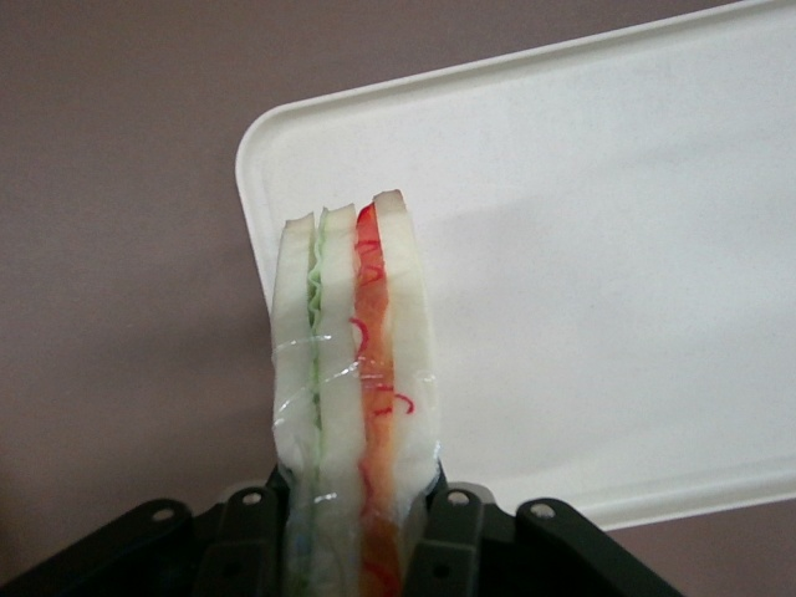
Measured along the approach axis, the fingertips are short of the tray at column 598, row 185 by 11.4 cm.
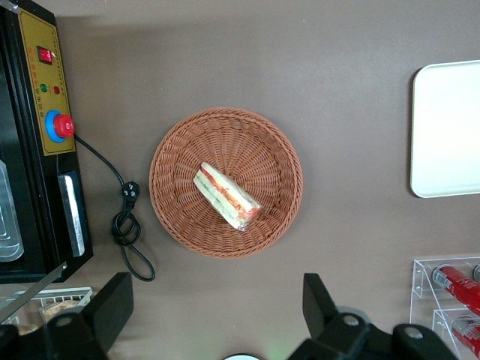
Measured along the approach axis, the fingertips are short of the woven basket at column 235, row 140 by 43.0 cm.
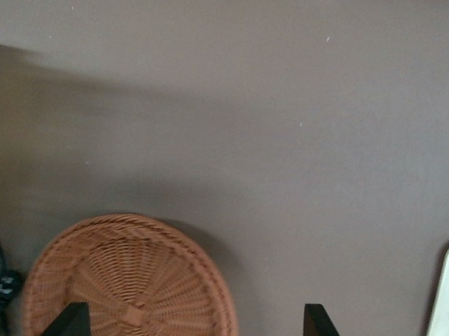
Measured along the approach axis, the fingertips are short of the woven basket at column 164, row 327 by 31.0 cm.
